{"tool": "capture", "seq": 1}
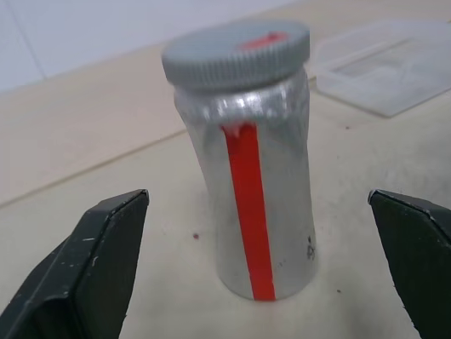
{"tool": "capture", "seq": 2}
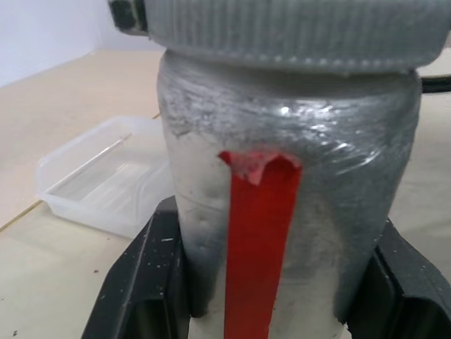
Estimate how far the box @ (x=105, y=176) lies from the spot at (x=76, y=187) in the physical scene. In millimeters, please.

25 mm.

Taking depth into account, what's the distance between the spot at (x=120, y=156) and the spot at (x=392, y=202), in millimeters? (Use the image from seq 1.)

245 mm.

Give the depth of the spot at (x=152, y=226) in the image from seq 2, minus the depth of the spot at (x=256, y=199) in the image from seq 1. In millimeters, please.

-48 mm.

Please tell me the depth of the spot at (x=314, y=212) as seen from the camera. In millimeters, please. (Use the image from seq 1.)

192 mm.

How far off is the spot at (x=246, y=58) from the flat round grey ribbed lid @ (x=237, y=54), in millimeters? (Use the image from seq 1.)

3 mm.

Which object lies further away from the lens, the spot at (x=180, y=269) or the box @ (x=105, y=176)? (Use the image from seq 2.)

The box @ (x=105, y=176).

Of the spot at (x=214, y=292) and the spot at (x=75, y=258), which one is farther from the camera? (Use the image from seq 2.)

The spot at (x=75, y=258).

